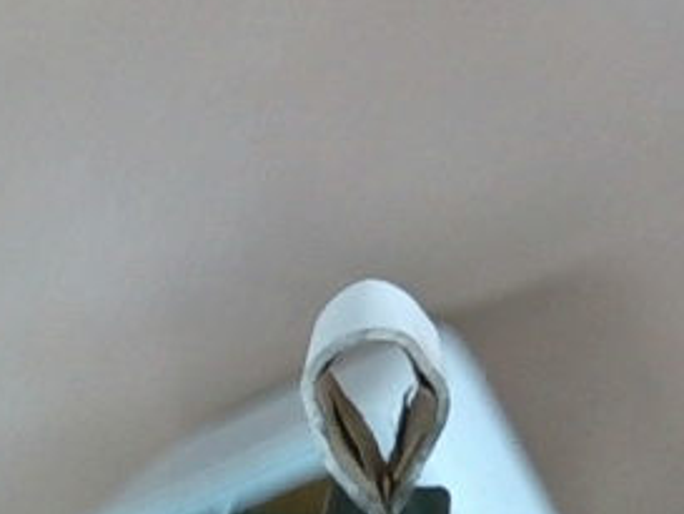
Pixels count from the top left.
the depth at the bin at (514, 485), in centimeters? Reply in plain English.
Seen from the camera, the bin at (514, 485) lies at a depth of 37.3 centimeters.
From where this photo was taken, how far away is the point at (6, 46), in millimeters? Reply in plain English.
The depth of the point at (6, 46) is 415 millimeters.
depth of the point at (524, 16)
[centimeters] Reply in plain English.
The point at (524, 16) lies at roughly 35.7 centimeters from the camera.
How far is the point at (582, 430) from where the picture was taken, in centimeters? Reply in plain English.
Seen from the camera, the point at (582, 430) lies at a depth of 38.7 centimeters.
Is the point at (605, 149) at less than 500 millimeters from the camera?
Yes
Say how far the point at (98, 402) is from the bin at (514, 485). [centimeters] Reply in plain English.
The vector from the point at (98, 402) to the bin at (514, 485) has a length of 18.5 centimeters.
